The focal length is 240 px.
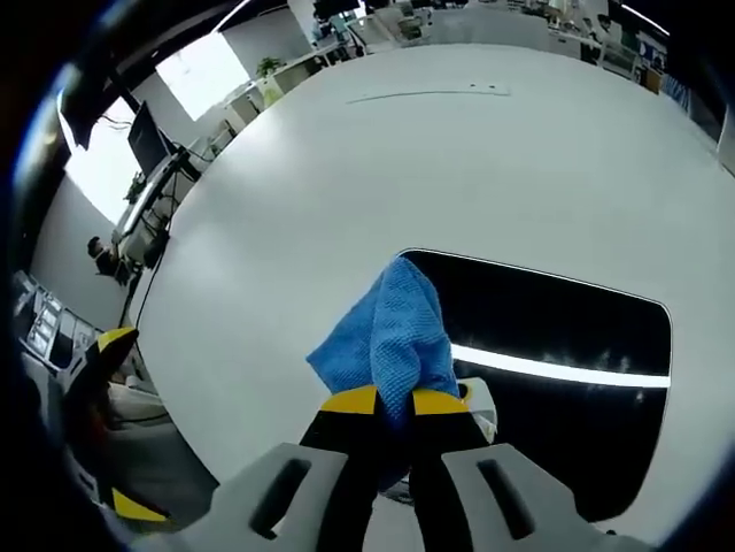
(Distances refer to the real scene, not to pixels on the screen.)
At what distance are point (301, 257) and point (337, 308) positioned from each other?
0.07 meters

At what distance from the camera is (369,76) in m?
0.47

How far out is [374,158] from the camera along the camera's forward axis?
0.26 meters

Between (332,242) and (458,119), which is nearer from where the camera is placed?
(332,242)

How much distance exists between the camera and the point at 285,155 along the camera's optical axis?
341 millimetres

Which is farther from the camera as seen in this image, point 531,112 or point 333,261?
point 531,112

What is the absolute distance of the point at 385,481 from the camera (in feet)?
0.24

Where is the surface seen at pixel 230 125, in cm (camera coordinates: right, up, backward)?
(-307.5, 315.8, -349.9)

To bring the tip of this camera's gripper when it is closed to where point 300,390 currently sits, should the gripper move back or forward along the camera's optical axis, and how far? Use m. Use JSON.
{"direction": "forward", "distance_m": 0.030}

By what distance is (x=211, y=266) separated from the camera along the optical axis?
0.873 ft

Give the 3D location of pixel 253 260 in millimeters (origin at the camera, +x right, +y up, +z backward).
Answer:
(-139, 21, -238)

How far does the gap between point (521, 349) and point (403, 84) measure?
0.50m

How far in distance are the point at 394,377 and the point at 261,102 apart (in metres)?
5.18

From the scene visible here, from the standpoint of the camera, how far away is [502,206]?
0.18 meters

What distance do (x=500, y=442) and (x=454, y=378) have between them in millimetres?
52

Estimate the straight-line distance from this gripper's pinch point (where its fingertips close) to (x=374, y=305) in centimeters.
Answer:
4.4

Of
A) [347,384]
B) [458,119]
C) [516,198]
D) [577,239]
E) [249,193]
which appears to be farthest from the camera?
[249,193]

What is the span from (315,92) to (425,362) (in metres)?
0.76

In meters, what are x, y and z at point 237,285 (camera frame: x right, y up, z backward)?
(-0.154, -0.006, -0.229)

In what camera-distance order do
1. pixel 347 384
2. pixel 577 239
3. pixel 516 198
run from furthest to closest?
pixel 516 198, pixel 577 239, pixel 347 384

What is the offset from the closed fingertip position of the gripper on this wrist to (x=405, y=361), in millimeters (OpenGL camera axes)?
(0, 19, 24)

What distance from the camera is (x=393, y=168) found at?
0.776ft

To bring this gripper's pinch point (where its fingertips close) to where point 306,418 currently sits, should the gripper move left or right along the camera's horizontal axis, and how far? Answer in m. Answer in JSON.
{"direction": "left", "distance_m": 0.064}

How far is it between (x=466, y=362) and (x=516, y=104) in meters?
0.37

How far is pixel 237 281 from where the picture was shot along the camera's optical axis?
0.23 m

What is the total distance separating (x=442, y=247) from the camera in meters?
0.17
